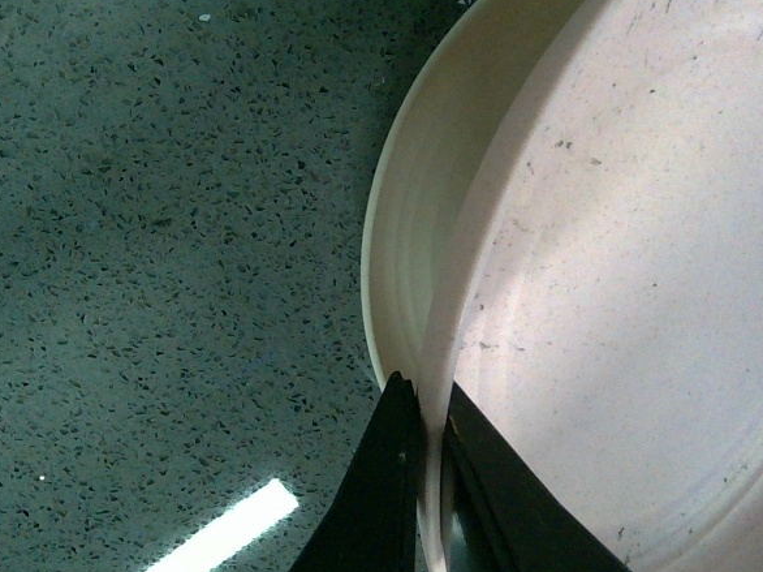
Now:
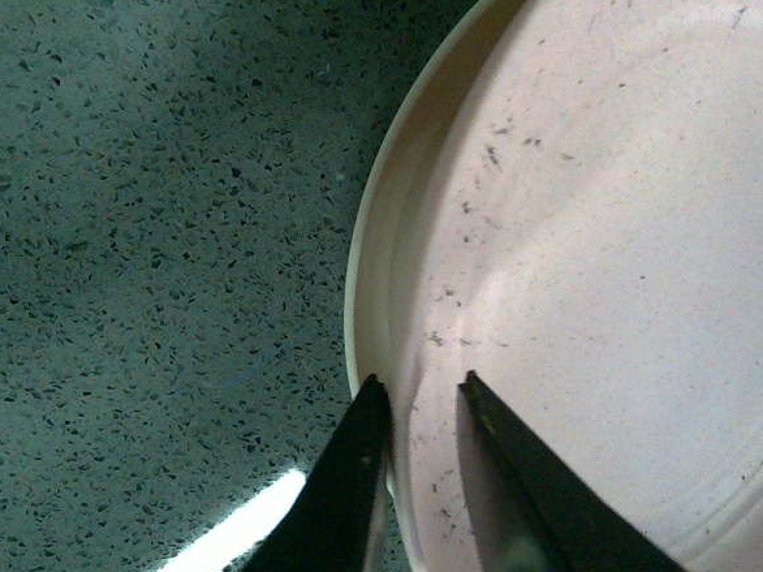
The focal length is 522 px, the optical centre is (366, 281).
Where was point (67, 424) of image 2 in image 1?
[139, 380]
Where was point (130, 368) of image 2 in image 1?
[199, 332]
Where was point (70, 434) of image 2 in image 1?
[142, 389]
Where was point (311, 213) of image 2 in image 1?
[362, 202]
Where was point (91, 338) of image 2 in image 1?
[167, 303]
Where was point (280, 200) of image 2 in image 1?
[337, 190]
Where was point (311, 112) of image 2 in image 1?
[368, 117]
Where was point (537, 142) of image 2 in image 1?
[568, 145]
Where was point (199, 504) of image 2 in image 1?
[250, 459]
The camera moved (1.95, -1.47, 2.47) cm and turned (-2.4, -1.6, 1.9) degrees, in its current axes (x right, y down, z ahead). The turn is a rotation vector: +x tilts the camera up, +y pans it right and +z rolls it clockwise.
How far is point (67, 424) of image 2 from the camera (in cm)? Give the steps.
Same point in image 1: (139, 380)
Lens distortion: small
Without the rotation = (139, 380) rotated by (2.4, 1.6, -1.9) degrees = (161, 364)
Shift in x = 161 - 67 = 94 px
Pixels from centre = 161 - 366 = -205 px
Depth = (focal length * move right - pixels from centre * move ahead) / shift = (522 * 1.95 - (-205) * 2.47) / 94 = (1017.9 - (-506.35)) / 94 = 1524.25 / 94 = 16.2 cm
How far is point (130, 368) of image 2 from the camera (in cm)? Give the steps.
Same point in image 1: (199, 332)
Lens distortion: small
Without the rotation = (199, 332) rotated by (2.4, 1.6, -1.9) degrees = (217, 315)
Shift in x = 217 - 130 = 87 px
Pixels from centre = 217 - 366 = -149 px
Depth = (focal length * move right - pixels from centre * move ahead) / shift = (522 * 1.95 - (-149) * 2.47) / 87 = (1017.9 - (-368.03)) / 87 = 1385.93 / 87 = 15.9 cm
